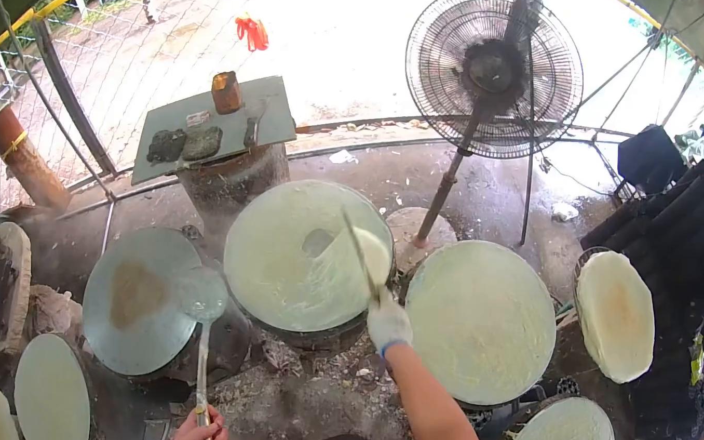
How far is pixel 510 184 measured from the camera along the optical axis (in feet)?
6.623

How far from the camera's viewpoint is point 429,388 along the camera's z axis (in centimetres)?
41.4

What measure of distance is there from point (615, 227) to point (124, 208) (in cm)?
299.0

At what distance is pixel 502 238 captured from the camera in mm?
1775

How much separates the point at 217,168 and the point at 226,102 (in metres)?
0.202

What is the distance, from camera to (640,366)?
1.864ft

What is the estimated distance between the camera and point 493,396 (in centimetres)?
55.8

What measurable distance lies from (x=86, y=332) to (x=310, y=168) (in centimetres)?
150.3

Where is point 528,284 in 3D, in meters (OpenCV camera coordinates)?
(0.441, 0.151, 0.697)

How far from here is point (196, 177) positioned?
2.593 feet

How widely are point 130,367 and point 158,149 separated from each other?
557 mm

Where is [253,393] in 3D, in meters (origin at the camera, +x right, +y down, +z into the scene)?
(-0.453, 0.767, 1.228)

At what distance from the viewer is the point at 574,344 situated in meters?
0.771

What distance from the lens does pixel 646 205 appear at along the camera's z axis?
125.1 cm

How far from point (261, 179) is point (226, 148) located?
0.156 meters

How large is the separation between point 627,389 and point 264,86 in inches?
91.07

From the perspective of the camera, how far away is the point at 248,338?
1.052 metres

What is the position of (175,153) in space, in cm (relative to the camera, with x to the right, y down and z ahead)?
(-47.8, -19.5, 76.4)
